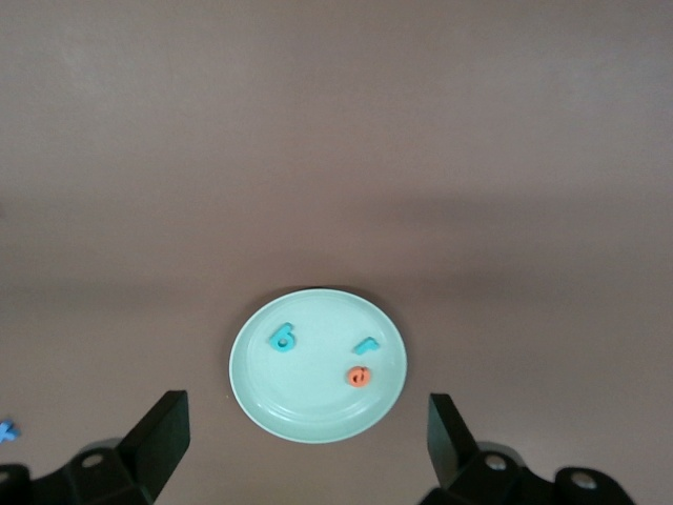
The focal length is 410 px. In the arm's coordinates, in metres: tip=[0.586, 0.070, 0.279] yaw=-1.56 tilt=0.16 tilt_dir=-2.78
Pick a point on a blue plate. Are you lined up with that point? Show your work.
Blue plate: at (296, 351)
Spot straight below the gripper: (310, 239)
Error right in the picture ≈ -0.021 m
Error up in the picture ≈ -0.133 m
Picture right, in the arm's axes = (cos(yaw), sin(yaw)) = (cos(-1.56), sin(-1.56)) = (0.011, -1.000)
Picture up, in the arm's axes = (-sin(yaw), cos(yaw)) = (1.000, 0.011)
Move = error right × picture right + error up × picture up = -0.021 × (0.011, -1.000) + (-0.133) × (1.000, 0.011) = (-0.133, 0.020) m
Goal = tip + move = (0.586, 0.070) + (-0.133, 0.020) = (0.453, 0.090) m
Length of the move = √((-0.133)² + 0.020²) = 0.134 m
Lined up (within 0.02 m)? 0.134 ≥ 0.02, so no
